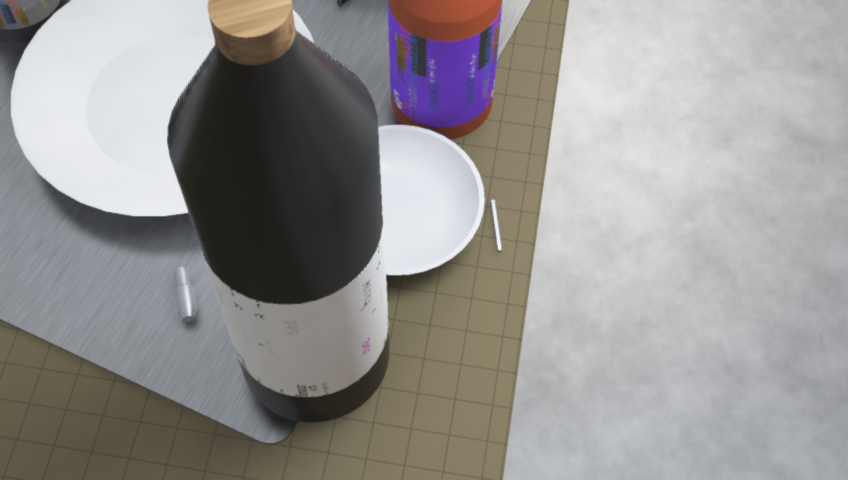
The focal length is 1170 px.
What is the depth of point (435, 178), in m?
0.742
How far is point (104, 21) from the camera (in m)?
0.791
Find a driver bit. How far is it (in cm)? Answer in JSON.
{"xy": [496, 226], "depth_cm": 73.0}
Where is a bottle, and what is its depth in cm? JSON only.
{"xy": [287, 209], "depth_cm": 46.3}
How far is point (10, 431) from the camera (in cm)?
66.7
